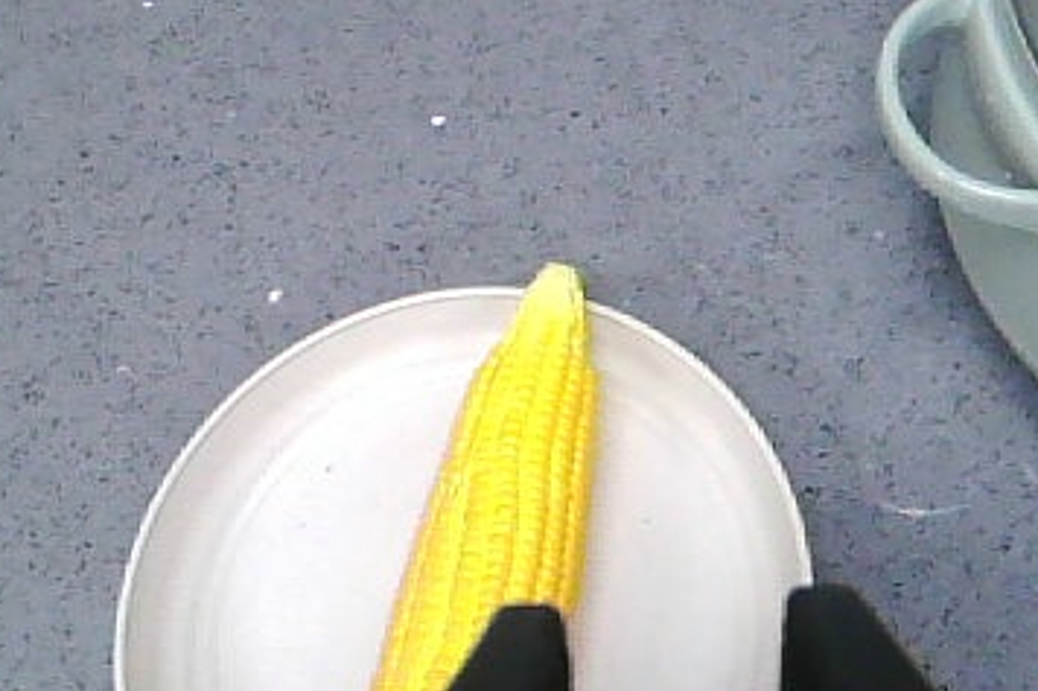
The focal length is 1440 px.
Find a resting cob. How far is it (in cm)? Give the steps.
Location: (500, 543)
Edges: (425, 521), (582, 573)
Apparent size = sqrt((582 - 425)**2 + (573 - 521)**2) = 165 px
Real size ~ 4.6 cm
Distance from the camera = focal length * real size / apparent size = 1440 * 4.6 / 165 = 40.1 cm
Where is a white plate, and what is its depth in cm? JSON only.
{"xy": [278, 529], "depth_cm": 43.4}
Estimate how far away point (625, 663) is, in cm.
41.7
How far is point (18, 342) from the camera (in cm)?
47.6
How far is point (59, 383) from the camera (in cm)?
46.8
